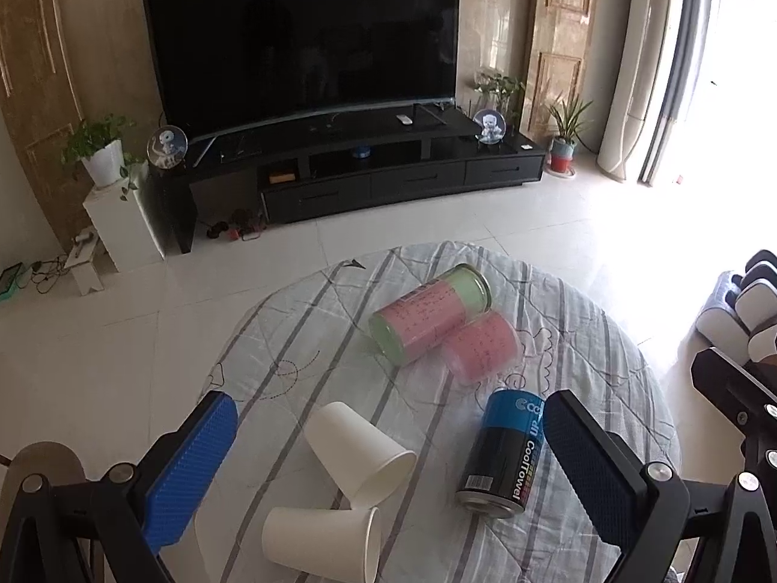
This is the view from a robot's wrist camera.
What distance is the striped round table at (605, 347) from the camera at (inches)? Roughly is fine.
17
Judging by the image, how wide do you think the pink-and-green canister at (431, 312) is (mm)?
61
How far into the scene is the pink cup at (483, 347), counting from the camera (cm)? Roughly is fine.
37
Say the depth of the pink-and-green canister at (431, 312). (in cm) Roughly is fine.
39
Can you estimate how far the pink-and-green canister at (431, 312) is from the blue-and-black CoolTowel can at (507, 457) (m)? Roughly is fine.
0.17
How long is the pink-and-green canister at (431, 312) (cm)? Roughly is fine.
15
